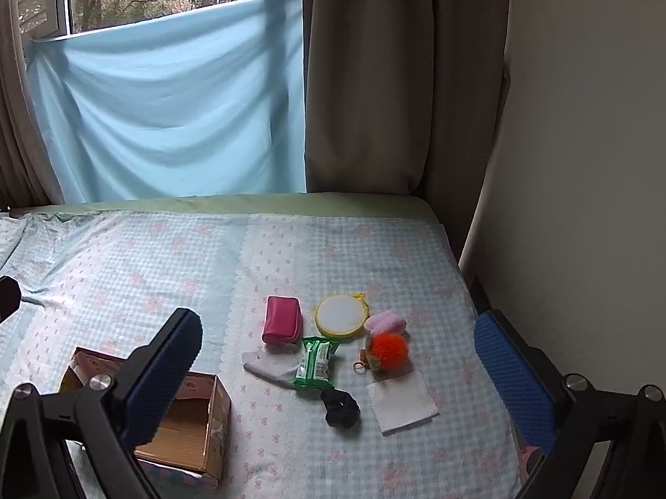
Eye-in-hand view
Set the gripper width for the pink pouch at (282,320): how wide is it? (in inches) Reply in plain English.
The pink pouch at (282,320) has a width of 2.9 inches.
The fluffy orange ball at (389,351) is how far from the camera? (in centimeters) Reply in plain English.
Seen from the camera, the fluffy orange ball at (389,351) lies at a depth of 53.4 centimeters.
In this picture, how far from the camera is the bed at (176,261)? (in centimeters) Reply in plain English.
The depth of the bed at (176,261) is 78.2 centimeters.
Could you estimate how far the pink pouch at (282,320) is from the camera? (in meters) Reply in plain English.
The pink pouch at (282,320) sits 0.613 meters from the camera.
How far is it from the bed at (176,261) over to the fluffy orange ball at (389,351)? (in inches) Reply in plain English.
The direct distance between the bed at (176,261) and the fluffy orange ball at (389,351) works out to 23.0 inches.
